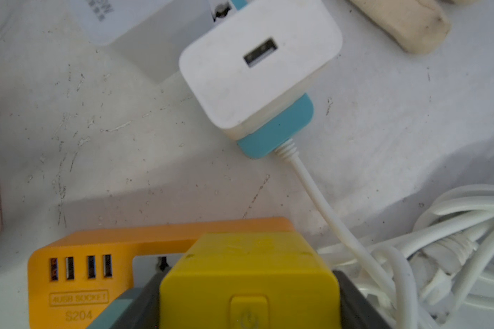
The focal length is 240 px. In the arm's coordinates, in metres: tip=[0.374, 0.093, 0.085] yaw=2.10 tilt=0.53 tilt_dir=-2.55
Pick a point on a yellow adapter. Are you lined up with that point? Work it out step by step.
Yellow adapter: pixel (250, 290)
Spot straight below the gripper: (249, 285)
Gap right in the image ≈ 0.000 m
Gap up in the image ≈ 0.007 m (measured parallel to the ground, though from here the point appears below the landing spot)
Image right, in the arm's axes = (cos(yaw), sin(yaw)) = (cos(2.10), sin(2.10)) = (-0.505, 0.863)
Image up, in the arm's axes = (-sin(yaw), cos(yaw)) = (-0.863, -0.505)
Move = gap right * image right + gap up * image up = 0.000 * (-0.505, 0.863) + 0.007 * (-0.863, -0.505) = (-0.006, -0.004) m
Goal = tip + move = (0.374, 0.093) + (-0.006, -0.004) = (0.368, 0.089) m
Distance to move = sqrt((-0.006)^2 + (-0.004)^2) = 0.007 m
Lined up (within 0.02 m)? 0.007 < 0.02, so yes
